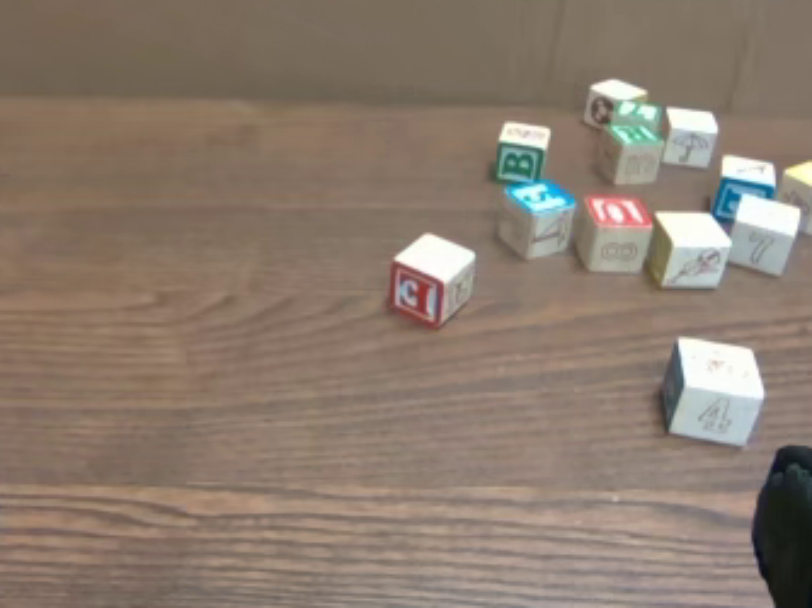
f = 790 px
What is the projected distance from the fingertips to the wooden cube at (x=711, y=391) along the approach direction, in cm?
Approximately 17.9 centimeters.
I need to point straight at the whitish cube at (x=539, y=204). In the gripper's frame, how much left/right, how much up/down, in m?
The gripper should go 0.107 meters right and 0.116 meters down.
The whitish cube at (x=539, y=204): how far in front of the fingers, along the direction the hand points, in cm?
32.1 centimeters along the approach axis.
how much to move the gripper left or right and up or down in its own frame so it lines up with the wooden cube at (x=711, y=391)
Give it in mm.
To line the gripper up with the wooden cube at (x=711, y=391) in its own frame, it should move 147 millimeters right and 130 millimeters down.
